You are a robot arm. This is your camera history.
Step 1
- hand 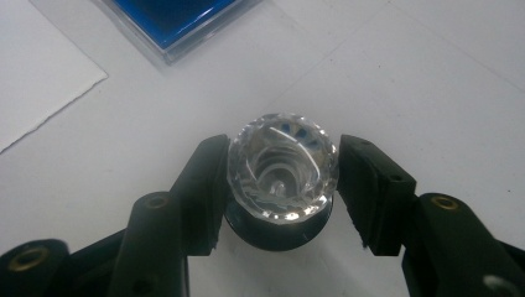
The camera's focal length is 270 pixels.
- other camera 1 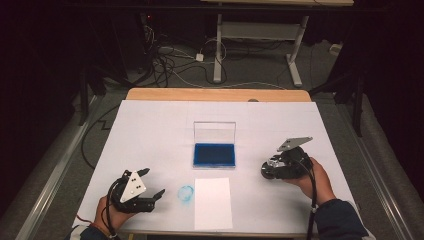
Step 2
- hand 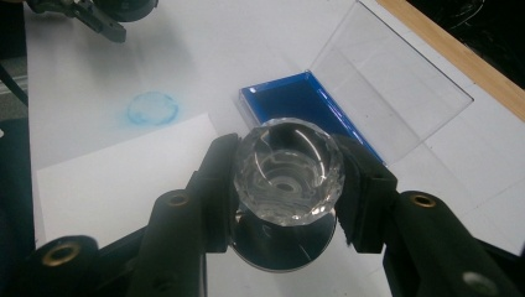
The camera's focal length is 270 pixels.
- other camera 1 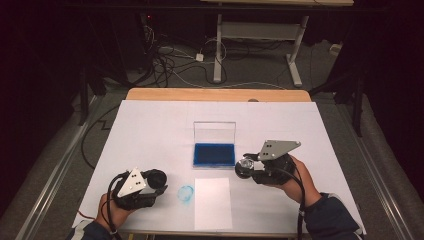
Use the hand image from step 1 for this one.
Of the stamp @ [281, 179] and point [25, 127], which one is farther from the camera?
point [25, 127]
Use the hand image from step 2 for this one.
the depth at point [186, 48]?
32.2 centimeters
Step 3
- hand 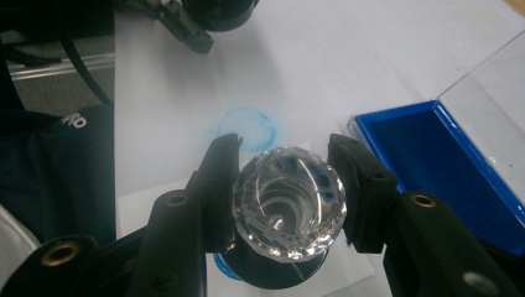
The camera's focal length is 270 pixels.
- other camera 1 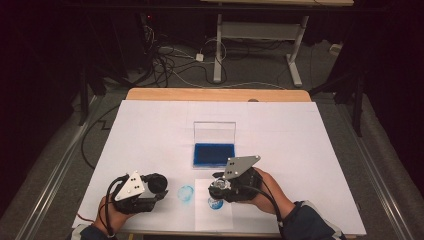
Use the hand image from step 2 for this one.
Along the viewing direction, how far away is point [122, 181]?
22.1 centimeters
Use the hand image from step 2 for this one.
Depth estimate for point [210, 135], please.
25.7 centimeters
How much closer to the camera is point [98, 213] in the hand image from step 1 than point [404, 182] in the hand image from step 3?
5.4 centimeters
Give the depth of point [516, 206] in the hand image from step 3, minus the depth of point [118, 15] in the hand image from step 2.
-5.0 centimeters
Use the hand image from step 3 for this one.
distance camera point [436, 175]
20.1 centimeters
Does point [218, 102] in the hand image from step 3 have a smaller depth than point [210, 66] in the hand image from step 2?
yes
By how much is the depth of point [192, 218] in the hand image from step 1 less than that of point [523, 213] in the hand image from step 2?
17.8 centimeters
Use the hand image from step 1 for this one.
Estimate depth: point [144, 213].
6.6 centimeters
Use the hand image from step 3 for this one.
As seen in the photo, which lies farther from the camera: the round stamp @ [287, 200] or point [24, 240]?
point [24, 240]
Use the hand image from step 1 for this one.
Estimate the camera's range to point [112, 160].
15.2 centimeters
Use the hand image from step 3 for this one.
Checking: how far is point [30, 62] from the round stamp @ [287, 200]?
147.4 centimeters
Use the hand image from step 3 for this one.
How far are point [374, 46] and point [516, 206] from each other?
19.4 centimeters
